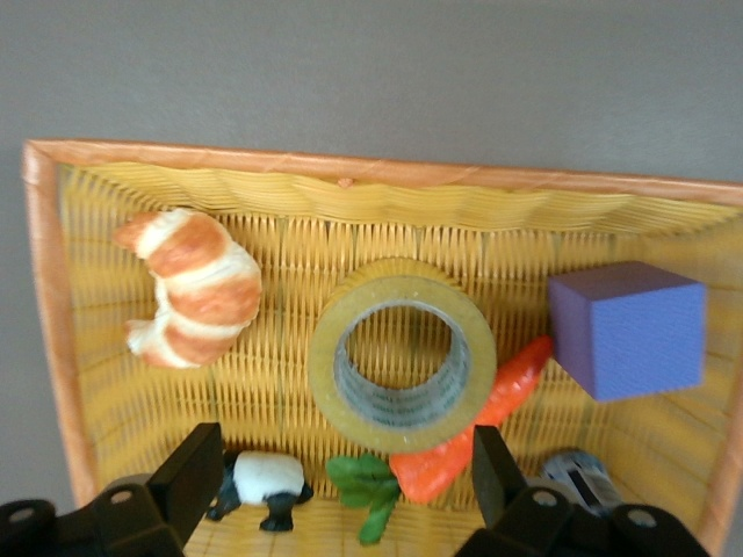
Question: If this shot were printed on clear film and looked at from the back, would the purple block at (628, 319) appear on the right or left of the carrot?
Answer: left

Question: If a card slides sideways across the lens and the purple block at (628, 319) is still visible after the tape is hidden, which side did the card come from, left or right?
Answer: left

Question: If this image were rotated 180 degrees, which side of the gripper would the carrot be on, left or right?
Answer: left

